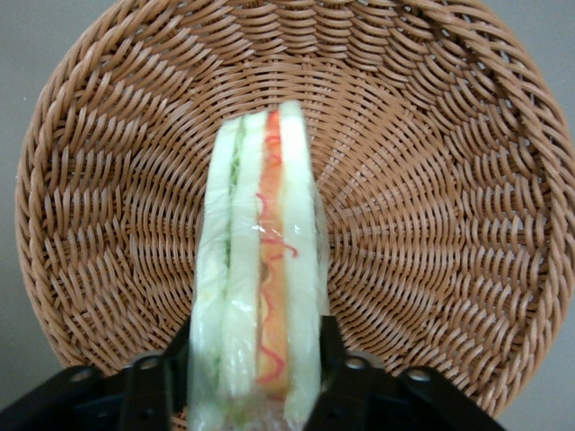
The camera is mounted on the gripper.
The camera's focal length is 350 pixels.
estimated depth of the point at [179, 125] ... 21.3 centimeters
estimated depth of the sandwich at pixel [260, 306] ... 12.8 centimeters
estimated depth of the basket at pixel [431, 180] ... 20.8 centimeters
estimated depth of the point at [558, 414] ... 25.2 centimeters
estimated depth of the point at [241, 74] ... 20.4 centimeters
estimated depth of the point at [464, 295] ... 21.4 centimeters
